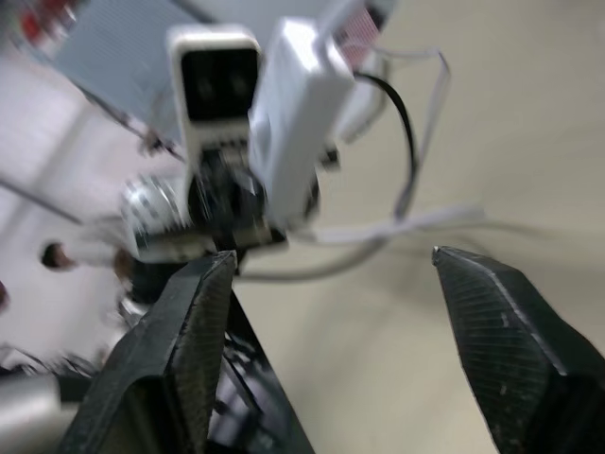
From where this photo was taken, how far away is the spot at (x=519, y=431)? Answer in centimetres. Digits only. 6.5
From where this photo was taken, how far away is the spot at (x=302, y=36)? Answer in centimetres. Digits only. 9.8
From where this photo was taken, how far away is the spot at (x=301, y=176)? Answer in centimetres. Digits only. 12.7
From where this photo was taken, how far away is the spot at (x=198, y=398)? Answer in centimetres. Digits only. 6.7
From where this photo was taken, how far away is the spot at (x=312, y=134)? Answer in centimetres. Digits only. 11.0
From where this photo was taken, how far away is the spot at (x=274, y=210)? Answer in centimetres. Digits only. 14.0
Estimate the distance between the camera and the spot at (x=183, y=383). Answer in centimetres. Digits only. 6.1
